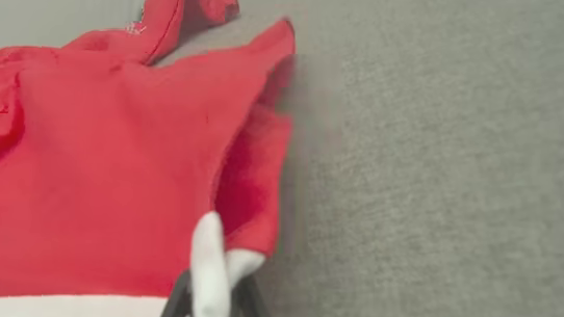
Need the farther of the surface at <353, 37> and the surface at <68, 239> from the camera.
Looks like the surface at <353, 37>.
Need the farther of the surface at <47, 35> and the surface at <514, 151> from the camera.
Looks like the surface at <47, 35>.
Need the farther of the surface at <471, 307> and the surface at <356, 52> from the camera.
Looks like the surface at <356, 52>.
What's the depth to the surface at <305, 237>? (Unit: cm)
That's 13.2 cm.
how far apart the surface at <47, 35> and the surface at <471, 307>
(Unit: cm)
I get 59.6 cm.
